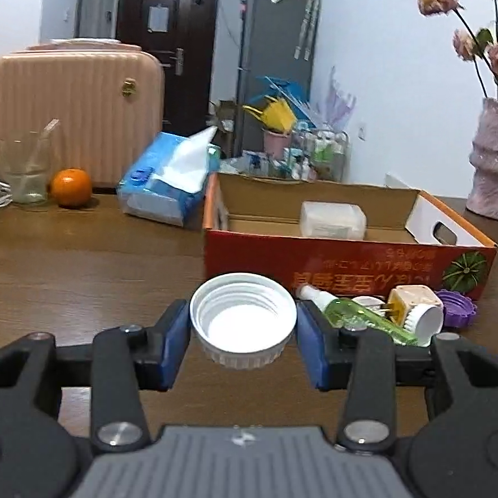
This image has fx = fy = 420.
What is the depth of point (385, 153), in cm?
183.0
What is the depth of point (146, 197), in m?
0.567
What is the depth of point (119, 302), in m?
0.388
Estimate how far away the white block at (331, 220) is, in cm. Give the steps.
Real span ≈ 9.3 cm
Endpoints: (300, 218), (366, 223)
Span in the image = √((366 − 300)² + (223 − 218)²) = 66 px
Distance = focal length × real span ÷ span in the image = 420 × 9.3 ÷ 66 = 59.2 cm
